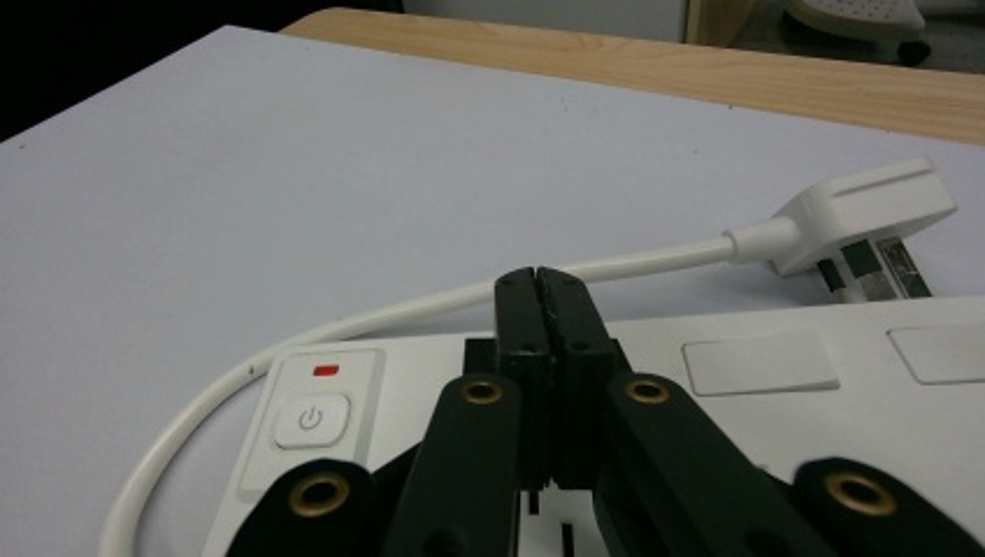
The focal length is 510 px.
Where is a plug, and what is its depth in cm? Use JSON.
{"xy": [890, 200], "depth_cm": 12.7}
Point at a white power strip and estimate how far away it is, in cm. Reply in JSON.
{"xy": [849, 381], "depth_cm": 10.4}
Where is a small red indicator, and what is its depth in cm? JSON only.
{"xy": [324, 370], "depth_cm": 12.8}
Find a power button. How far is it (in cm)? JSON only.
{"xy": [312, 418], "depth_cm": 11.9}
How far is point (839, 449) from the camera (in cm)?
9.6
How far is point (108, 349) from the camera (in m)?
0.185
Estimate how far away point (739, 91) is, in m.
0.265
